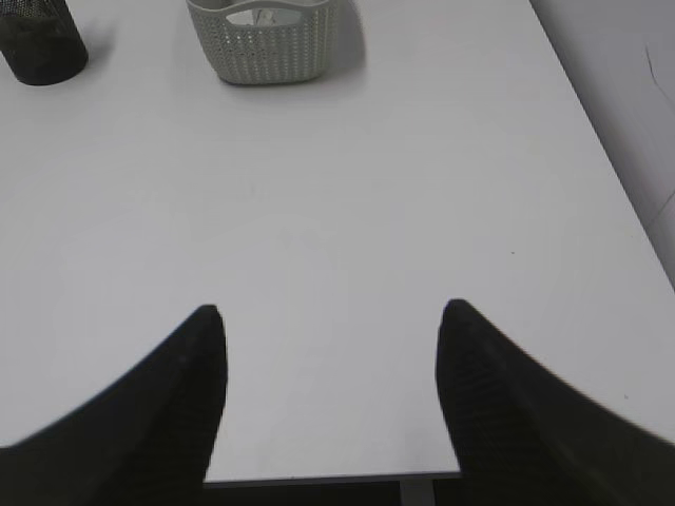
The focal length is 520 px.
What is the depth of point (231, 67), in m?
0.513
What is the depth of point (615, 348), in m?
0.354
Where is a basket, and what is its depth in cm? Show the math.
Position in the image: (269, 40)
Edge pixels: (199, 42), (335, 42)
Size in the image = 335 - 199 = 136 px
True size ≈ 13.1 cm
Distance = focal length * true size / size in the image = 520 * 13.1 / 136 = 50.1 cm
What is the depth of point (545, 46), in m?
0.567
